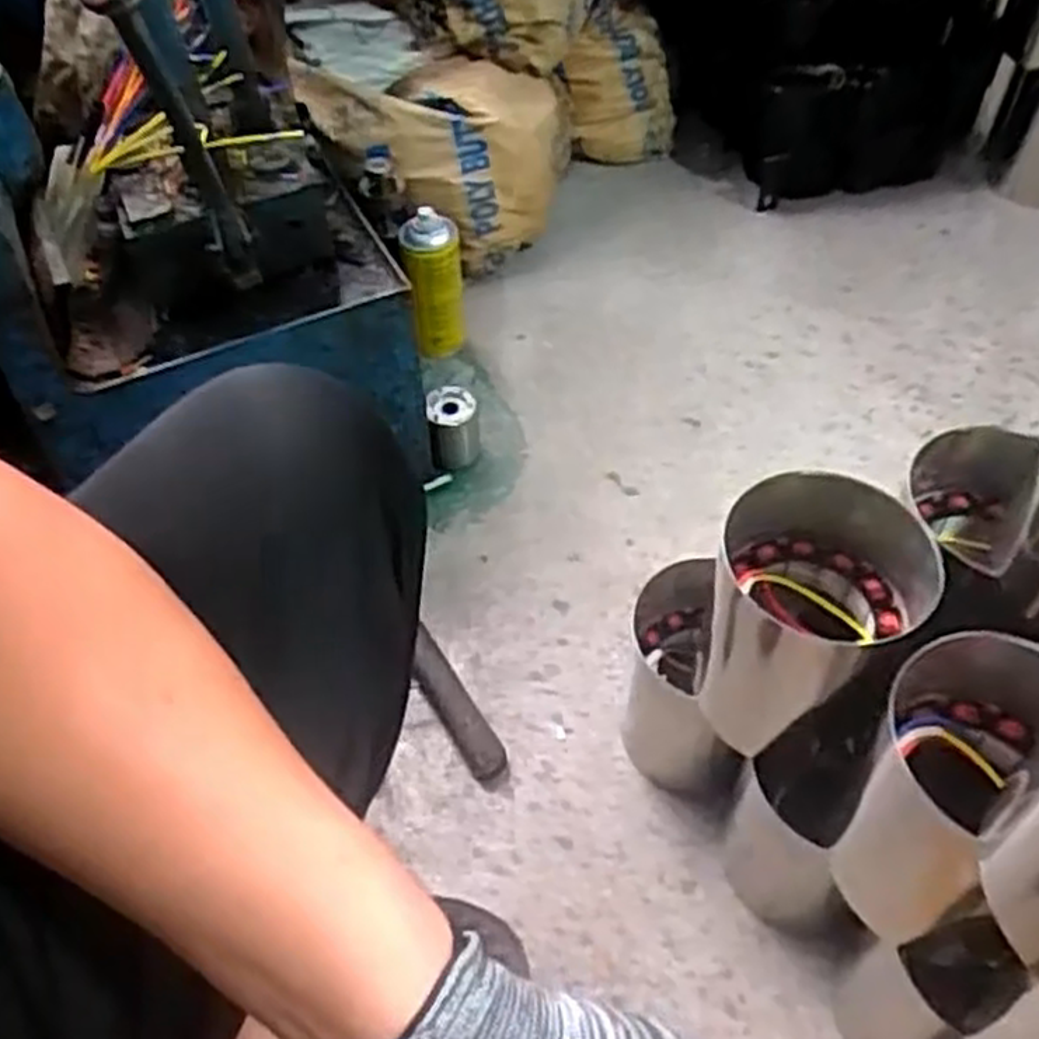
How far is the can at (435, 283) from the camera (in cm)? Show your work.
Edge pixels: (423, 206), (445, 358)
Physical span ~ 17.0 cm
Span in pixels = sqrt((445 - 423)**2 + (358 - 206)**2) = 154 px
Focal length ~ 1020 px
Distance from the camera = focal length * physical span / span in pixels = 1020 * 17.0 / 154 = 112.6 cm
